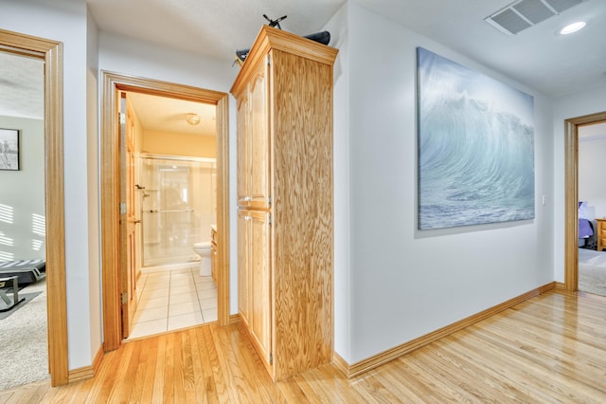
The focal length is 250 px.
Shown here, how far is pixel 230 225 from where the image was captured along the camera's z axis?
7.68ft

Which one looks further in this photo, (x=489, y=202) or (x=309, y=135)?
(x=489, y=202)

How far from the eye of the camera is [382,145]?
1.73 meters

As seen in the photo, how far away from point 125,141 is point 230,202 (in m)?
0.94

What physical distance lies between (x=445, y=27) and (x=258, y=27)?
1.36 m

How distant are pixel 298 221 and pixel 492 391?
1.53m

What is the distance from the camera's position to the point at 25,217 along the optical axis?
12.2 feet

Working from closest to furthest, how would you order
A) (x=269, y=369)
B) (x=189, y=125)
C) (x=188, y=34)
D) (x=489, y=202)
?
(x=269, y=369) < (x=188, y=34) < (x=489, y=202) < (x=189, y=125)

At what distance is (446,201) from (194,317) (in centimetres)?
250

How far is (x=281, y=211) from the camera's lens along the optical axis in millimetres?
1563

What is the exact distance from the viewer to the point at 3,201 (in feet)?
11.9

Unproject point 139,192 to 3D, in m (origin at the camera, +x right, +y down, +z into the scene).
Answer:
(-2.65, -0.16, 4.11)

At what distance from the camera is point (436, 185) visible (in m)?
1.98

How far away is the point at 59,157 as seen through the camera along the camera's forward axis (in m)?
1.53

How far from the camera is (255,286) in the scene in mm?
1848

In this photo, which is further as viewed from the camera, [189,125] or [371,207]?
[189,125]

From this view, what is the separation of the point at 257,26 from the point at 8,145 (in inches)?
169

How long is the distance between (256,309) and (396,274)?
3.42 feet

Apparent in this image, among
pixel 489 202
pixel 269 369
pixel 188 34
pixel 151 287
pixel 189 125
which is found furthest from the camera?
pixel 189 125

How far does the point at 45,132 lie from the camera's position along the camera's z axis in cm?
151

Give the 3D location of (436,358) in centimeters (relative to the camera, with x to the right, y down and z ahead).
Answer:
(95, 111, 180)

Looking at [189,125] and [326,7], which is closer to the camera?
[326,7]

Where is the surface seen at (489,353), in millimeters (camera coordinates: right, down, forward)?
(1372, 1113, 1868)
